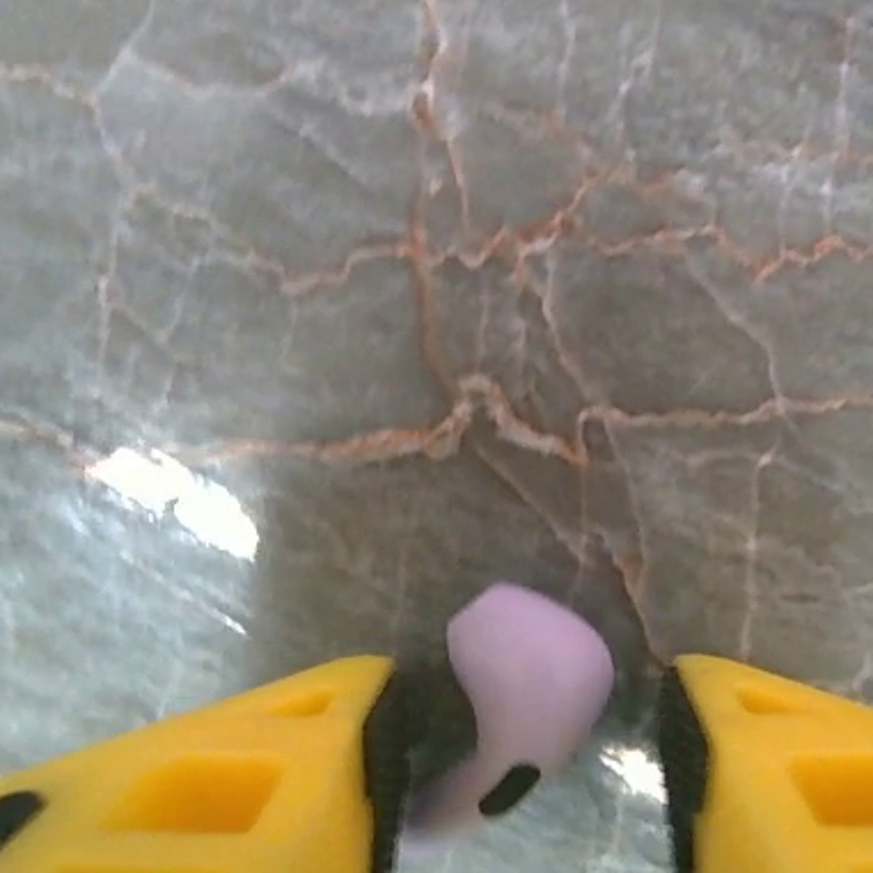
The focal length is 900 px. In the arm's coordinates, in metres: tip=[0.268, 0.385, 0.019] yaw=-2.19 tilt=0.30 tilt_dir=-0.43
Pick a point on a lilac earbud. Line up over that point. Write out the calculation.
Lilac earbud: pixel (535, 670)
Going straight down, the gripper lands at: (535, 696)
Gap right in the image ≈ 0.000 m
Gap up in the image ≈ 0.006 m
Image right, in the arm's axes = (cos(yaw), sin(yaw)) = (cos(-2.19), sin(-2.19)) = (-0.580, -0.814)
Image up, in the arm's axes = (-sin(yaw), cos(yaw)) = (0.814, -0.580)
Move = gap right × image right + gap up × image up = 0.000 × (-0.580, -0.814) + 0.006 × (0.814, -0.580) = (0.005, -0.003) m
Goal = tip + move = (0.268, 0.385) + (0.005, -0.003) = (0.273, 0.382) m
Distance to move = √(0.005² + (-0.003)²) = 0.006 m
Lined up already (within 0.02 m)? 0.006 < 0.02, so yes
